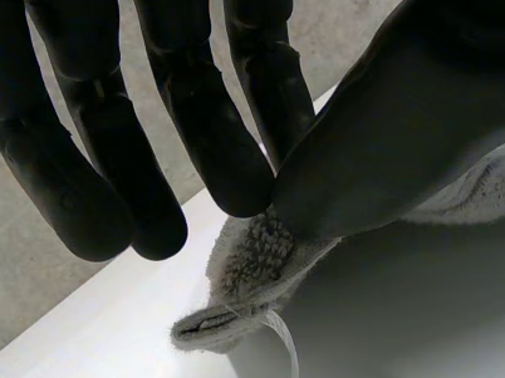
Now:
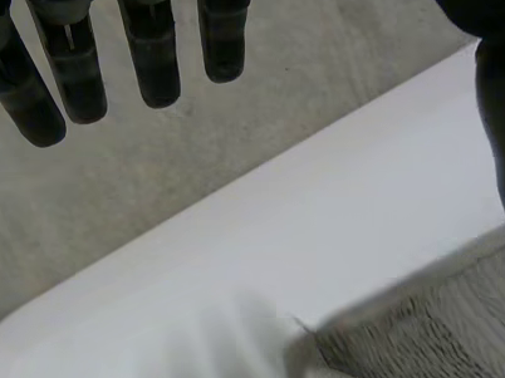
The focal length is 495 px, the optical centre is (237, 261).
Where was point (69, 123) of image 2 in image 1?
[0, 191]
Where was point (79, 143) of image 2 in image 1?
[12, 207]
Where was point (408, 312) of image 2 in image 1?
moved
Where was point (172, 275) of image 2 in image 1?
[108, 318]
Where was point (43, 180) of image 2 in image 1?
out of view
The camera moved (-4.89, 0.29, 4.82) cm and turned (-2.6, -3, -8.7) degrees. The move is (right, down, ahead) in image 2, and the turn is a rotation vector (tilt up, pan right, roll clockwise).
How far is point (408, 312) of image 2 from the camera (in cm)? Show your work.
Same point in image 1: it moved, so can't triangulate
Depth ≈ 24.6 cm
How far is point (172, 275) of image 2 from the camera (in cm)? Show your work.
Same point in image 1: (108, 318)
Lens distortion: small
Corrected for the turn = (108, 318) rotated by (2.6, 3, 8.7) degrees = (130, 277)
Shift in x = 130 - 172 = -42 px
Pixels from centre = 130 - 237 = -107 px
Depth = (focal length * move right - pixels from centre * move ahead) / shift = (495 * (-4.89) - (-107) * 4.82) / (-42) = (-2420.55 - (-515.74)) / (-42) = -1904.81 / (-42) = 45.4 cm
